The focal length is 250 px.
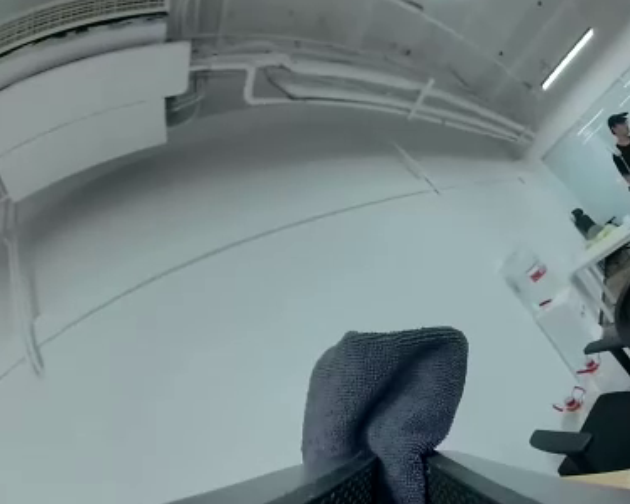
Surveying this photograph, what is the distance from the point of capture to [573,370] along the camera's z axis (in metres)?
1.042

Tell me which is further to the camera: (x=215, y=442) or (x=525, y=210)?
(x=525, y=210)

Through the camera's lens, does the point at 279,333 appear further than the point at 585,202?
No

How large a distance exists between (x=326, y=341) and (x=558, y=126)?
5298mm

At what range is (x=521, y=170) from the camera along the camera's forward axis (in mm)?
3525

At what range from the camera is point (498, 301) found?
1334mm

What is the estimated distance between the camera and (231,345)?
0.922 m

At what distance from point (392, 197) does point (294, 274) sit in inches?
38.87

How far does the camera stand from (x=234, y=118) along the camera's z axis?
6.643 ft

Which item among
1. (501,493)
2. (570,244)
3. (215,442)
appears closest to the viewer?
(501,493)

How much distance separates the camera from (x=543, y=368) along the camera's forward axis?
1.032 meters

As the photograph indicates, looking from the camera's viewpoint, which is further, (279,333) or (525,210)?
(525,210)

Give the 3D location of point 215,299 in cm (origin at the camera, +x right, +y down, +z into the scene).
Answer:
(-40.3, 17.7, 103.8)

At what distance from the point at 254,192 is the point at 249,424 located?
1.180m

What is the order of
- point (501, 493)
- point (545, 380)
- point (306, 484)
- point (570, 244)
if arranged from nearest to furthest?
point (501, 493), point (306, 484), point (545, 380), point (570, 244)

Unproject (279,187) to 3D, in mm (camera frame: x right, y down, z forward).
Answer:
(-211, -380, 1584)

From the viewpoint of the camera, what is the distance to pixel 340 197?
5.359ft

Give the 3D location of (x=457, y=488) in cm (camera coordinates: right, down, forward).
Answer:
(4.3, 7.7, 5.0)

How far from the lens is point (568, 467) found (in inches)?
16.18

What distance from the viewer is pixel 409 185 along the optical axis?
1.946m

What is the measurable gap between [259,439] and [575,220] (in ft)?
17.917

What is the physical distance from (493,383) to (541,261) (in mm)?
1063

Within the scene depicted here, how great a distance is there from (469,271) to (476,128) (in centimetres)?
224.3
